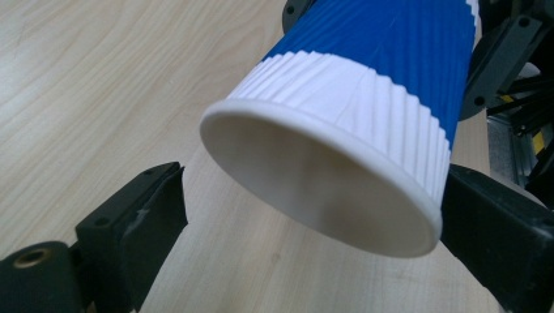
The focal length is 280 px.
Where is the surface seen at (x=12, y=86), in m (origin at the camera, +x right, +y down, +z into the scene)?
(-0.196, -0.052, 0.209)

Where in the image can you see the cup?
(366, 85)

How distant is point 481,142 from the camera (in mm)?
258

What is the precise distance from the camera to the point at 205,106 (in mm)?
229

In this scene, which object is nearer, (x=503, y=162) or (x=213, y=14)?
(x=213, y=14)

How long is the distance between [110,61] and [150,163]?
0.105 m

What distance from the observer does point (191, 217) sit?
184 millimetres

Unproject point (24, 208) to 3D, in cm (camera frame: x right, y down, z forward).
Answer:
(-15.4, 3.1, 17.1)

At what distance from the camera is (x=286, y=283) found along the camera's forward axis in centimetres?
17.4

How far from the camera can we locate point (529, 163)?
1.196 metres

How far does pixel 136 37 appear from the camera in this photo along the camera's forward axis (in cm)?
25.2

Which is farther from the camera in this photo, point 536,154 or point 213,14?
point 536,154

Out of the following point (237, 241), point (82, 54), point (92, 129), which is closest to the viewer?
point (237, 241)

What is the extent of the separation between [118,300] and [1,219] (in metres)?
0.159

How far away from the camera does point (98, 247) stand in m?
0.062

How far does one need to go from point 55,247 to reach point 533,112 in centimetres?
164.9

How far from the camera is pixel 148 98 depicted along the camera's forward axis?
22.3cm

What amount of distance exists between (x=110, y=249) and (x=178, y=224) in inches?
1.20
